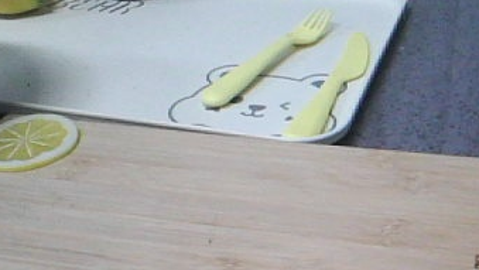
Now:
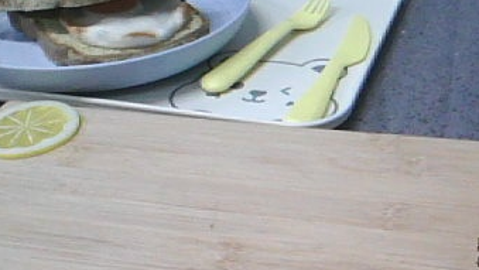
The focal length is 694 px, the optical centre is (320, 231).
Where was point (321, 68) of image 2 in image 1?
[320, 83]
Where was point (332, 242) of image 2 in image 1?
[330, 258]
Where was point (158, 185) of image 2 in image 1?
[157, 200]
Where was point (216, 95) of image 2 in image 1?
[216, 109]
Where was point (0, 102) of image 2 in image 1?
[0, 115]
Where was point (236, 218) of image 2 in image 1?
[234, 233]
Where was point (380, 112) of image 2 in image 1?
[379, 128]
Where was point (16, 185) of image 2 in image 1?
[14, 199]
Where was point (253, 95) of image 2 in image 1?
[252, 110]
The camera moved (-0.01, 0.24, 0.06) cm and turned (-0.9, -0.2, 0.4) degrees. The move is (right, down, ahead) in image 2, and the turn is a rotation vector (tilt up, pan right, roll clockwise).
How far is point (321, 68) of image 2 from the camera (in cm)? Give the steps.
In image 1: (320, 83)
Lens distortion: small
Without the rotation = (320, 83) rotated by (0.9, 0.2, -0.4) degrees = (321, 72)
Shift in y = 72 - 68 = 4 px, too small to triangulate
Depth by eye ~ 49.2 cm
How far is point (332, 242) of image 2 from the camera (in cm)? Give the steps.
In image 1: (330, 258)
Lens distortion: small
Without the rotation = (330, 258) rotated by (0.9, 0.2, -0.4) degrees = (333, 247)
Shift in y = 247 - 242 = 5 px, too small to triangulate
Depth by eye ~ 33.0 cm
